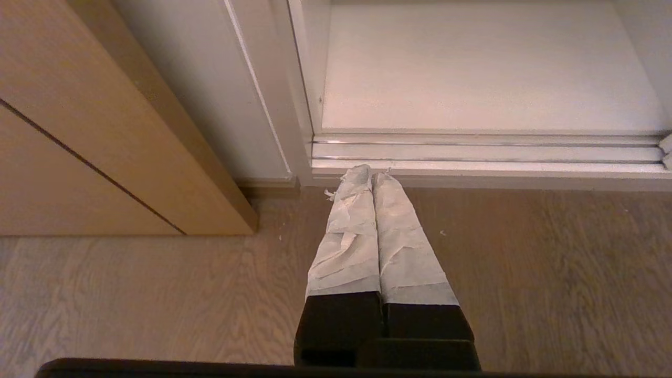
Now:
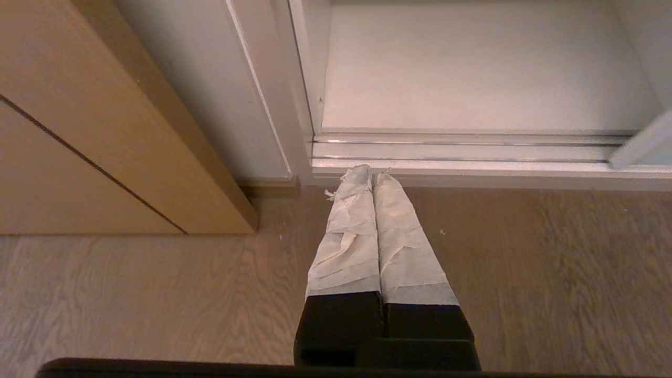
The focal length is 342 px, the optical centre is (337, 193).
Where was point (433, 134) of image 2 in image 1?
[434, 134]
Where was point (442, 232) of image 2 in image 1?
[442, 232]
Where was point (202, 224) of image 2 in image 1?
[201, 225]
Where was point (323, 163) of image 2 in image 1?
[323, 164]
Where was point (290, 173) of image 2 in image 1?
[289, 174]
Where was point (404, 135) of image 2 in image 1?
[404, 135]
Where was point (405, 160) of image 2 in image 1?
[405, 161]
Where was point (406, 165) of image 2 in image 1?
[406, 166]
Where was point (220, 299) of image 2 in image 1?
[220, 300]
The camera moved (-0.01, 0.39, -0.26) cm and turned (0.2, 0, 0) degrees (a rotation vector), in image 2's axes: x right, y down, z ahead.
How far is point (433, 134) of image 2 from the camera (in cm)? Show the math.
Same point in image 1: (434, 134)
Lens distortion: small
With the camera's turn undone = (434, 134) rotated by (-0.2, 0, 0) degrees = (434, 135)
Shift in x = 434 - 433 = 1 px, too small to triangulate
Depth ≈ 77.8 cm
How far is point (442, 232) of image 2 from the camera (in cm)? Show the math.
Same point in image 1: (442, 232)
Lens distortion: small
With the camera's turn undone = (442, 232) rotated by (-0.2, 0, 0) degrees = (442, 233)
Shift in y = 233 - 232 = 1 px, too small to triangulate
Depth ≈ 75.0 cm
